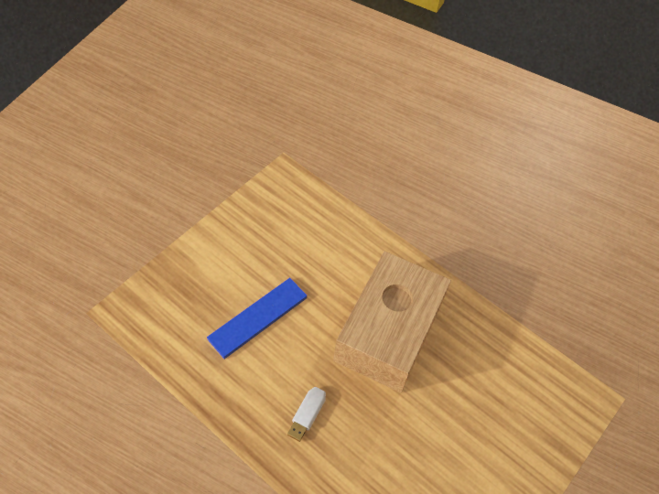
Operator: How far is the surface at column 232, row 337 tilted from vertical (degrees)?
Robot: 90
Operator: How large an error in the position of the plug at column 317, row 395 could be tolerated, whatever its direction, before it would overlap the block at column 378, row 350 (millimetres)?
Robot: 31
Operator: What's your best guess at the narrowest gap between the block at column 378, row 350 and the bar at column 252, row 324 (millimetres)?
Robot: 49
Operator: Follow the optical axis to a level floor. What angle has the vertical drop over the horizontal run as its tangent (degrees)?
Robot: 57
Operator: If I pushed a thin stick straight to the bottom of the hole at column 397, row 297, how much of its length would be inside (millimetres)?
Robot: 7
